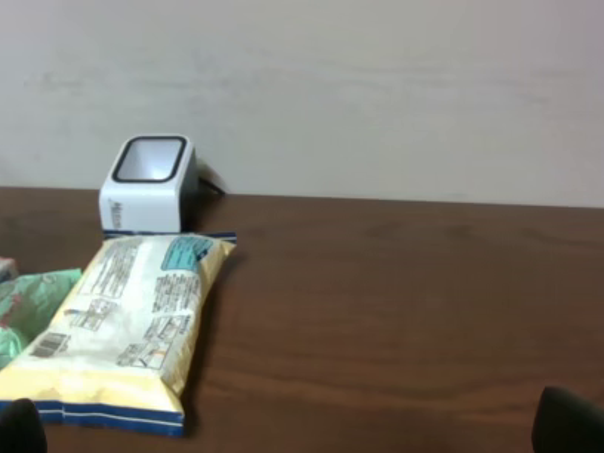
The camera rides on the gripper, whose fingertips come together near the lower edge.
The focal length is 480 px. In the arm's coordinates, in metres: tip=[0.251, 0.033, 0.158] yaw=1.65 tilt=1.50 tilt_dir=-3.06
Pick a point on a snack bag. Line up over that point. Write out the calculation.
Snack bag: at (101, 370)
Spot straight below the gripper: below the image
Gap right in the image ≈ -0.119 m
Gap up in the image ≈ 0.166 m
Image right, in the arm's axes = (cos(yaw), sin(yaw)) = (cos(1.65), sin(1.65)) = (-0.079, 0.997)
Image up, in the arm's axes = (-sin(yaw), cos(yaw)) = (-0.997, -0.079)
Move = gap right × image right + gap up × image up = -0.119 × (-0.079, 0.997) + 0.166 × (-0.997, -0.079) = (-0.156, -0.132) m
Target = tip + move = (0.251, 0.033) + (-0.156, -0.132) = (0.095, -0.099) m
Length of the move = √((-0.156)² + (-0.132)²) = 0.204 m
Already lined up (within 0.02 m)? 0.204 ≥ 0.02, so no
